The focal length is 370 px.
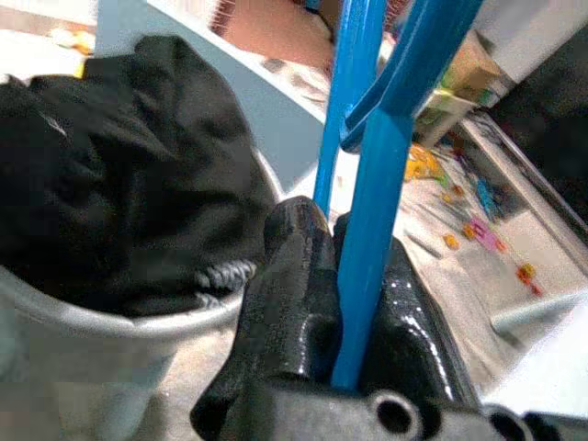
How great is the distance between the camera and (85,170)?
241mm

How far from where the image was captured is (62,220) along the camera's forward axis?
0.24 metres

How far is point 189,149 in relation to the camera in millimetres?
316

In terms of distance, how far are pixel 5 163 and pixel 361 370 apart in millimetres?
246

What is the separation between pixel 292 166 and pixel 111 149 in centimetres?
33.2

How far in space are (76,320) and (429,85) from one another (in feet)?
0.93

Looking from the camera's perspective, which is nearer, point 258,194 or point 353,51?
point 353,51

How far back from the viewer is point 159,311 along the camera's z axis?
0.29 m

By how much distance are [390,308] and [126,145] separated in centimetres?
24.0

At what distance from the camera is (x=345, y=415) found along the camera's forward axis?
60 millimetres

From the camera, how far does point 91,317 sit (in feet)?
0.87

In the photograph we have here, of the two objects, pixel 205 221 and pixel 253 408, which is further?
pixel 205 221

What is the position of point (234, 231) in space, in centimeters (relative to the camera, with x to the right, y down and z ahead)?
(-5.4, 1.2, 34.2)

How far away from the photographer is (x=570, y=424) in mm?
65

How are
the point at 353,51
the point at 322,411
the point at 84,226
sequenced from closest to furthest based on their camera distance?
the point at 322,411
the point at 353,51
the point at 84,226

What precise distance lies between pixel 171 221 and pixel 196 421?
24.4 cm

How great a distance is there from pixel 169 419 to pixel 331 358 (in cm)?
82.6

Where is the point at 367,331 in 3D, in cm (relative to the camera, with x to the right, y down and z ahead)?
(1.2, 1.9, 6.2)

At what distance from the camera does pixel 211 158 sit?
0.34 meters

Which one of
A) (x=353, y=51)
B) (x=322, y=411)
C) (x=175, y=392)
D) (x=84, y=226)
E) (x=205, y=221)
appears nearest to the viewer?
(x=322, y=411)

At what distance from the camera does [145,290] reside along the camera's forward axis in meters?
0.29

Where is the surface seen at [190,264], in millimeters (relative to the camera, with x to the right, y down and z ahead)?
(-85, 38, 306)

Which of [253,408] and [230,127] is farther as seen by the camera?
[230,127]
